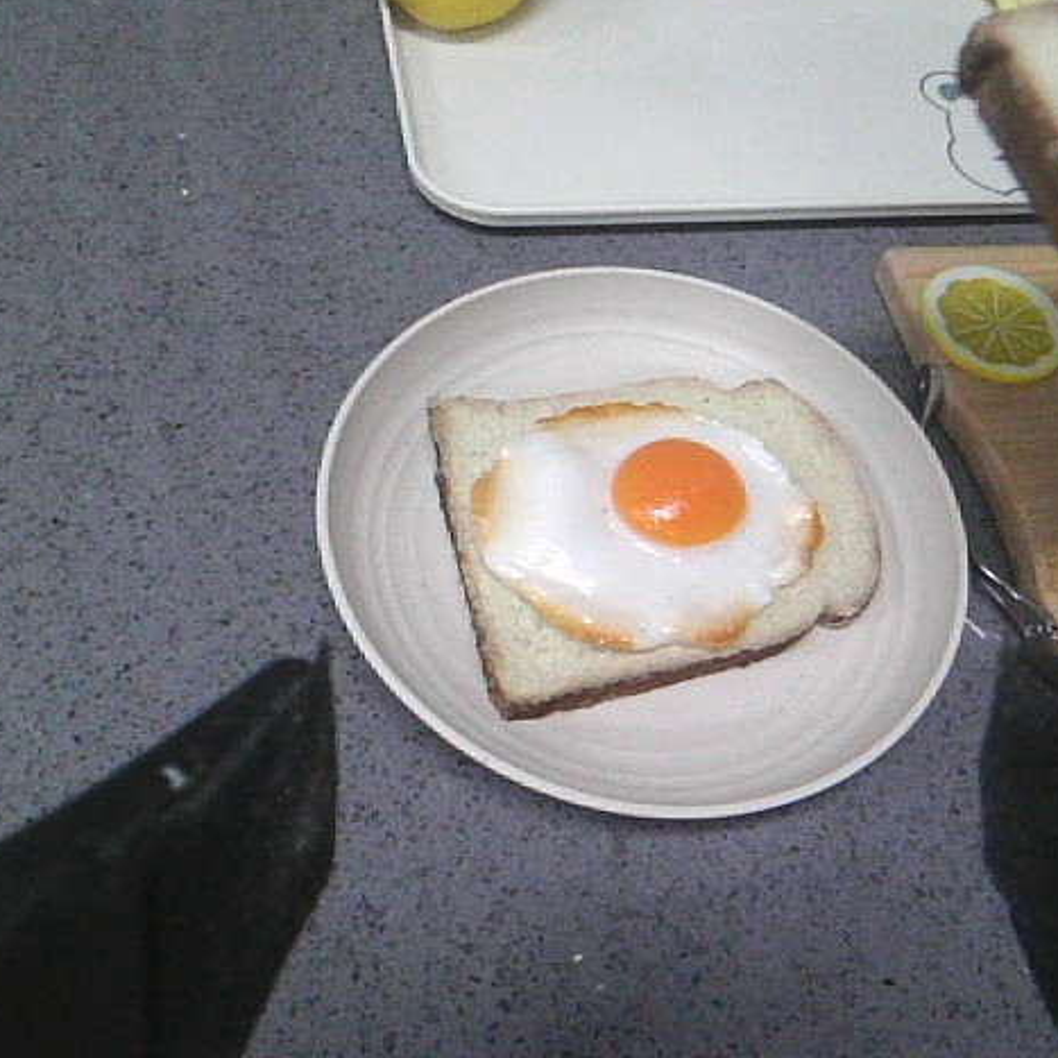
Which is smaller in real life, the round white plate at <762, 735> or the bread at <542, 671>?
bread

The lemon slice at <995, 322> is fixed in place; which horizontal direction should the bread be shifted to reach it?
right

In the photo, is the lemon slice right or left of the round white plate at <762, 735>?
right

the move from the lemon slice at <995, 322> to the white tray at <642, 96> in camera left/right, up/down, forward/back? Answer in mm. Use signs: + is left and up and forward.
(137, 111, 71)

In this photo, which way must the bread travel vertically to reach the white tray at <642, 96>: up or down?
up

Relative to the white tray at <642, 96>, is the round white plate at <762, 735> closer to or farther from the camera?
closer

